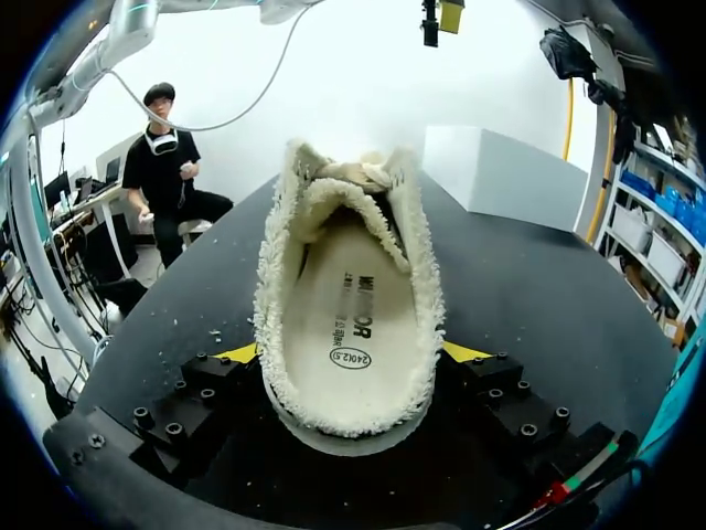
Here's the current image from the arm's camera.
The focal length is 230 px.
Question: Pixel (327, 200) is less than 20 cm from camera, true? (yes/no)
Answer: yes

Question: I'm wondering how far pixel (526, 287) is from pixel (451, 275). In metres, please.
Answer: Straight-line distance, pixel (451, 275) to pixel (526, 287): 0.082 m.

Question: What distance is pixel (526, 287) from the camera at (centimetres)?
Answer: Looking through the camera, pixel (526, 287) is about 18.0 cm away.

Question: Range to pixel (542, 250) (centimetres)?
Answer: The distance between the lens and pixel (542, 250) is 25.2 cm.

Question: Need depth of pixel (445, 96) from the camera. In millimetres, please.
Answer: The camera sees pixel (445, 96) at a depth of 1127 mm.

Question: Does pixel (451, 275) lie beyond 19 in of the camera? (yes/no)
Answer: no

